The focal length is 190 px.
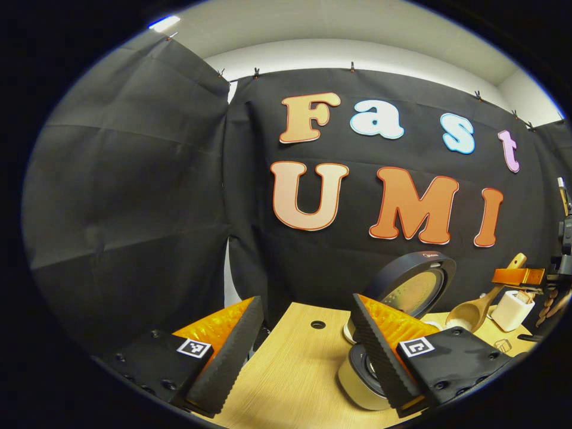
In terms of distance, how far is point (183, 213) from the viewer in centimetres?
68.3

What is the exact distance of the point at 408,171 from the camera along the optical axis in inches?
23.91

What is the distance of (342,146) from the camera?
0.705 metres

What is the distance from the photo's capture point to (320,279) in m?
0.799

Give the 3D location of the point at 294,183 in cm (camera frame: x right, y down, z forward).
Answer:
(3.2, -14.6, 78.8)

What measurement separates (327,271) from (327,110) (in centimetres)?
81.8

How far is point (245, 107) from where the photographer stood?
876 millimetres

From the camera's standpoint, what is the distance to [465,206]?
1.721 ft

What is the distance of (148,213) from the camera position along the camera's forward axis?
1.718ft

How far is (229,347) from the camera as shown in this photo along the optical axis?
7.3 cm

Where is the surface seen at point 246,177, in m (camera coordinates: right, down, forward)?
(-0.199, -0.209, 0.917)

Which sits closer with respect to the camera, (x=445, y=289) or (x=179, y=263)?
(x=445, y=289)

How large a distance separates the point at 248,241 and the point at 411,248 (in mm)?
764

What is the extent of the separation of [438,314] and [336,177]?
0.848 m

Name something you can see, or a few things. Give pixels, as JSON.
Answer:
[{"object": "wooden spoon", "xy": [469, 309]}, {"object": "rice cooker", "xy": [360, 381]}]

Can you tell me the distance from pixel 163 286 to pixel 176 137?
2.107 ft

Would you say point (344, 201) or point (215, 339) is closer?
point (215, 339)

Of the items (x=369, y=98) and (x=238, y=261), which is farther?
(x=238, y=261)
